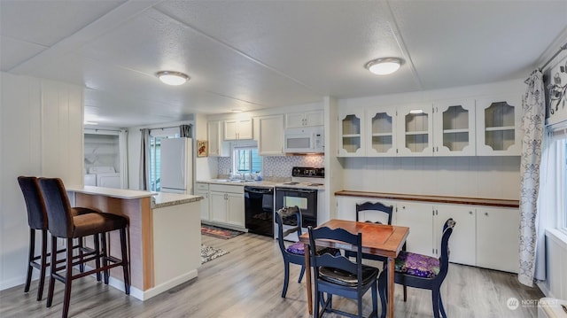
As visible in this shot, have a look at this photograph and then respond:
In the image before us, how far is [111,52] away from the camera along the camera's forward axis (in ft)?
7.80

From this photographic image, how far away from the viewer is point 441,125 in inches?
145

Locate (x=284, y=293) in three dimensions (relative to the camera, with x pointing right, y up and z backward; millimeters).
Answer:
(13, -1271, -2691)

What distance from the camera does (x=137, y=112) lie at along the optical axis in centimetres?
532

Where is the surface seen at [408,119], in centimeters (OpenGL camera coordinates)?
(173, 55, -393)

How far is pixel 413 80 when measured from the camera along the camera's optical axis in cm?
328

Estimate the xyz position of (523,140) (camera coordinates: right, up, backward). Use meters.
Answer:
(2.38, 0.18, -2.83)

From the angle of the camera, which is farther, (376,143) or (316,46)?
(376,143)

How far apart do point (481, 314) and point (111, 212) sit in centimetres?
360

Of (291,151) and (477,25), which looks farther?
(291,151)

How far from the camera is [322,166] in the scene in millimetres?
4820

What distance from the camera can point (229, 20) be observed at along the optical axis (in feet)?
6.02

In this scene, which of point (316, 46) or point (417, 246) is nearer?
point (316, 46)

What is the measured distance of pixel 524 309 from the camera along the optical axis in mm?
2469

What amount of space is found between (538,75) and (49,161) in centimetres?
506

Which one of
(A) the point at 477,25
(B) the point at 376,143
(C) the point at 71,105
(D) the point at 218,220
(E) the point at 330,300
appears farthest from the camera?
(D) the point at 218,220

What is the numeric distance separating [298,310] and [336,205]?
6.60ft

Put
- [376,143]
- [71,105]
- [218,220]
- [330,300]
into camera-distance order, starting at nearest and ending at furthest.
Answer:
[330,300] → [71,105] → [376,143] → [218,220]

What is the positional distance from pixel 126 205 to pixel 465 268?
3.83 m

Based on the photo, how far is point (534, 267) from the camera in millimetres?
2732

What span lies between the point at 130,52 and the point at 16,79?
1585 millimetres

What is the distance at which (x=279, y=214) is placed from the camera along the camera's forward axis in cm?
269

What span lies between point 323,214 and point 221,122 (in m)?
2.84
